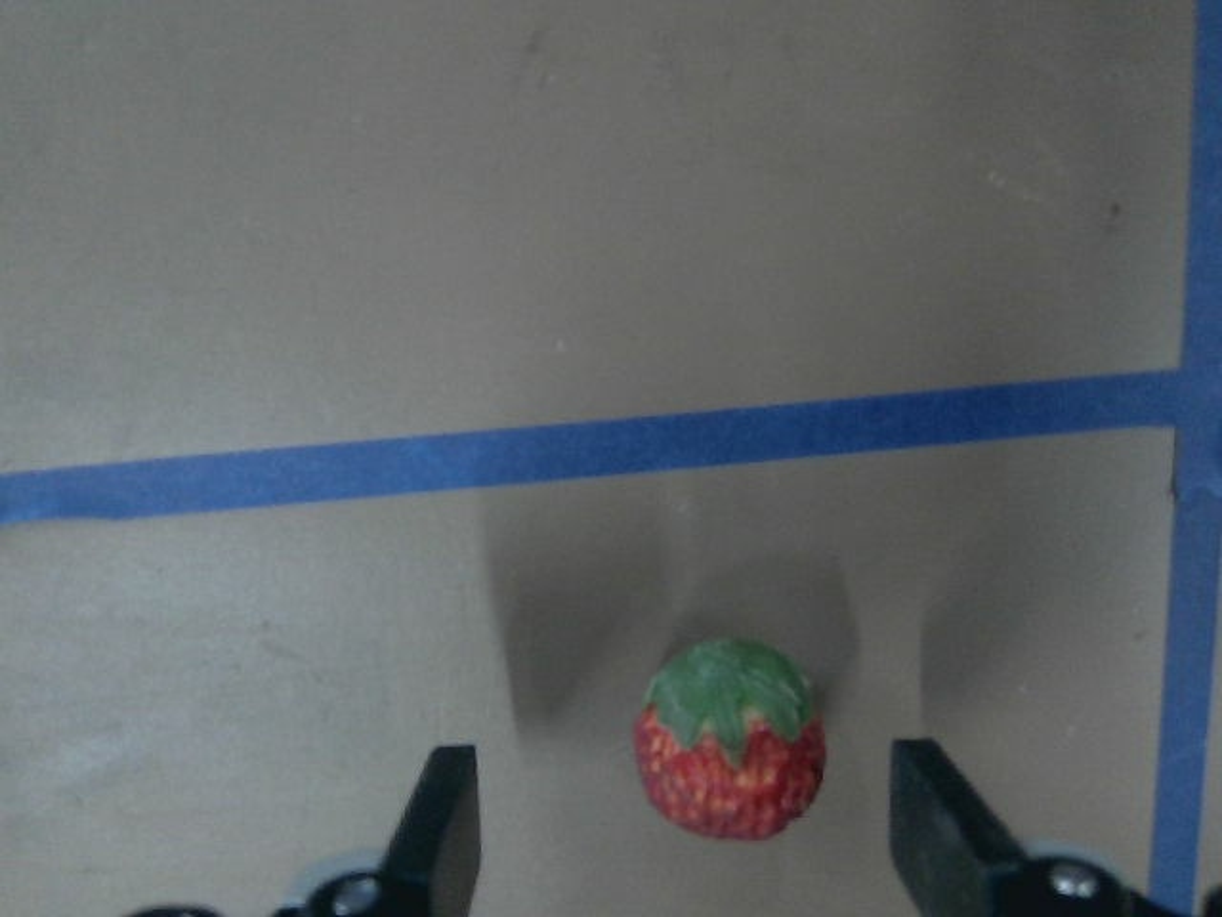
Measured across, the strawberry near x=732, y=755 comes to 3.1 cm.
